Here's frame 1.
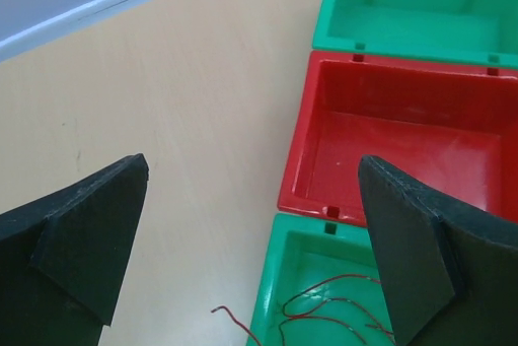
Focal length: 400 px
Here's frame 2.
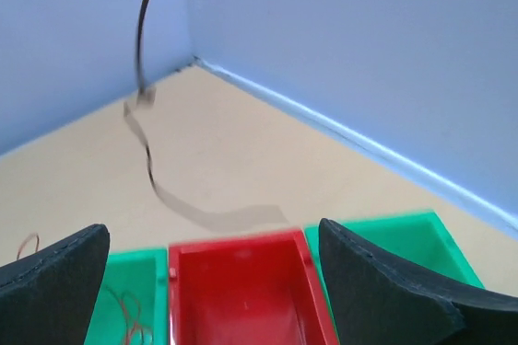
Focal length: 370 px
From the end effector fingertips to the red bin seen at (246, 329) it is 22.4 centimetres.
